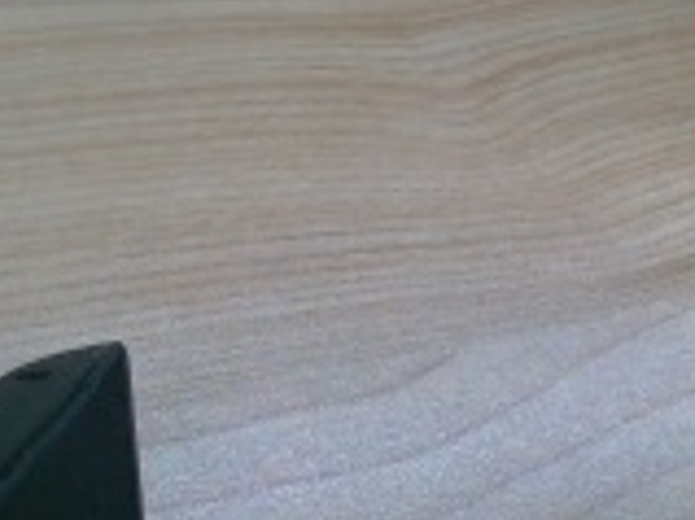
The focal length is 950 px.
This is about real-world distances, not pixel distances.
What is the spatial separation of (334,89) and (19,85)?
0.05 metres

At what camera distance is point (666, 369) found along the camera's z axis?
130 mm

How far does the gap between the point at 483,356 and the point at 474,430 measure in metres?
0.01

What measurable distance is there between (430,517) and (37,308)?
0.197 feet

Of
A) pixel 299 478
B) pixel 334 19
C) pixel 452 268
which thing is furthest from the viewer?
pixel 334 19

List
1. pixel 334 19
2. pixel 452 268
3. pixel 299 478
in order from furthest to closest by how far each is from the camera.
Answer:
1. pixel 334 19
2. pixel 452 268
3. pixel 299 478

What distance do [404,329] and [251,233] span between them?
2.7cm

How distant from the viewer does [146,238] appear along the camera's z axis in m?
0.14

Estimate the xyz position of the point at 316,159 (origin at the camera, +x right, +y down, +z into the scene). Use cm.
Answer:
(-0.4, -1.5, 15.0)

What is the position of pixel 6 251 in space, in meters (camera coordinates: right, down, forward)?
(-0.047, -0.001, 0.137)

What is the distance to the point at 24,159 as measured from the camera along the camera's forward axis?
0.15 m

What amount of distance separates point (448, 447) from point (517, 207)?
0.04 m

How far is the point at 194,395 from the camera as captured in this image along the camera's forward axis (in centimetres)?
12.5

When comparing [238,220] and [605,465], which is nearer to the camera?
[605,465]

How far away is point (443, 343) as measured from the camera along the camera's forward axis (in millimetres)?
131

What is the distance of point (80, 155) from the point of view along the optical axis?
14.7 centimetres

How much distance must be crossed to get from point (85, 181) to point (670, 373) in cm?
8.9

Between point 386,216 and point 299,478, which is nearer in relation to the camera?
point 299,478

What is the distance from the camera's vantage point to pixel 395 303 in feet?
0.44

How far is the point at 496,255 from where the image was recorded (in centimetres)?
14.1

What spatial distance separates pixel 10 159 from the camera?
146 millimetres

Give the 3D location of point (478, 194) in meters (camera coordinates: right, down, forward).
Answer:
(0.020, -0.010, 0.147)

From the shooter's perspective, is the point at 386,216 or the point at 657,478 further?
the point at 386,216
